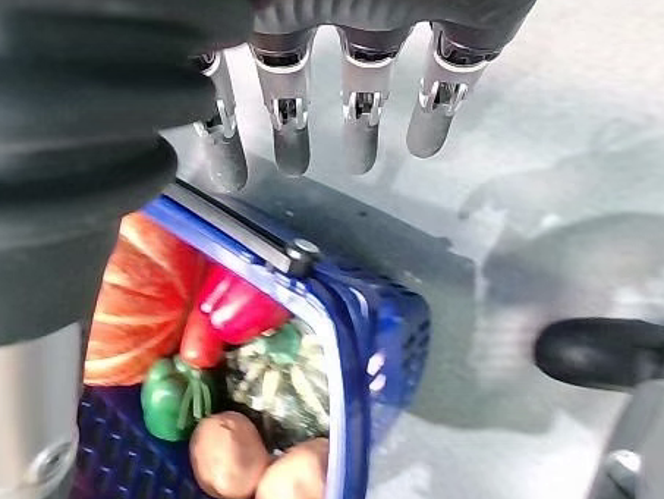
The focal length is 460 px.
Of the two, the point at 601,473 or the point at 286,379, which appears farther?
the point at 286,379

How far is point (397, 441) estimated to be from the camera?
0.615 m

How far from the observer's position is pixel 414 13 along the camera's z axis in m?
0.080

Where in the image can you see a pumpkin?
[135, 304]

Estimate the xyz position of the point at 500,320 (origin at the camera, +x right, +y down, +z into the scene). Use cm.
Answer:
(20.4, 8.7, 56.4)

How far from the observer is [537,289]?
0.549 m

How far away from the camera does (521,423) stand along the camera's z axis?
552 mm

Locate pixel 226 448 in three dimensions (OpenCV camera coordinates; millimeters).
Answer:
(-103, 194, 438)

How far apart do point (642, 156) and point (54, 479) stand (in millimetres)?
599

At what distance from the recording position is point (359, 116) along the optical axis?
0.542 feet

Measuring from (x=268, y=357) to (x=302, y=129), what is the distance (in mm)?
350

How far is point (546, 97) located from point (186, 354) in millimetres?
490

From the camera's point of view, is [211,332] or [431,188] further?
[431,188]

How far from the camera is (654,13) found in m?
0.513

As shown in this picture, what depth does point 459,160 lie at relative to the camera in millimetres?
586

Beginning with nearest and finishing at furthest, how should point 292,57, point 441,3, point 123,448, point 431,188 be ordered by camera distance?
point 441,3 → point 292,57 → point 123,448 → point 431,188

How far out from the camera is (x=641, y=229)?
1.685 ft

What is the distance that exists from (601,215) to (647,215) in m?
0.042
